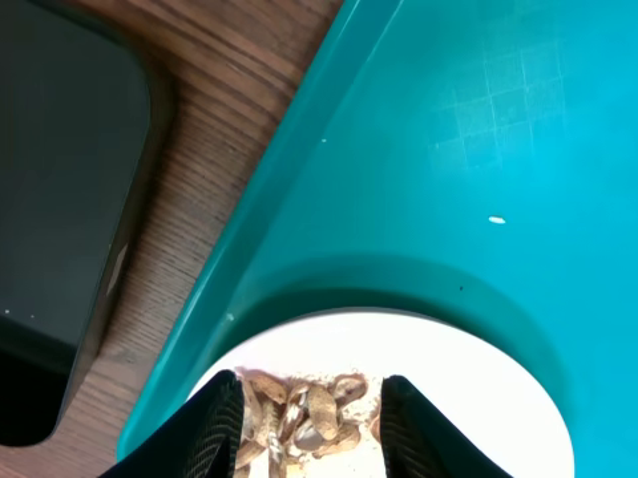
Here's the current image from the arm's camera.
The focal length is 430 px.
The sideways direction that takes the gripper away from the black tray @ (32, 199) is right.
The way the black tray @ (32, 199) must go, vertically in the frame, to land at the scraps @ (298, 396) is down.
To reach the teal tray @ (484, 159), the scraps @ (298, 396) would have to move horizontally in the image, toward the right.
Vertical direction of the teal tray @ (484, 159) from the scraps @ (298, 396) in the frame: up
